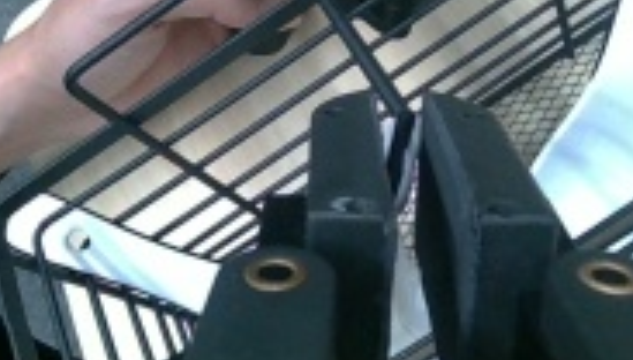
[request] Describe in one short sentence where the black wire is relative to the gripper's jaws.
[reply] One of the black wires runs down to between the gripper's two jaws.
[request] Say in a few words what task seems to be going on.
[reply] Gripping a black wire rack
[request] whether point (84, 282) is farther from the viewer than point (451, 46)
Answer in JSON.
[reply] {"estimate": false}
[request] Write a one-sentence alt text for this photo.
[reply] A black gripper reaches toward a black wire rack, with a person's hand at the upper left.
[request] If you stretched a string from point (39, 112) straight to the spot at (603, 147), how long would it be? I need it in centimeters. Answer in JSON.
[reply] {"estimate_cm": 19.8}
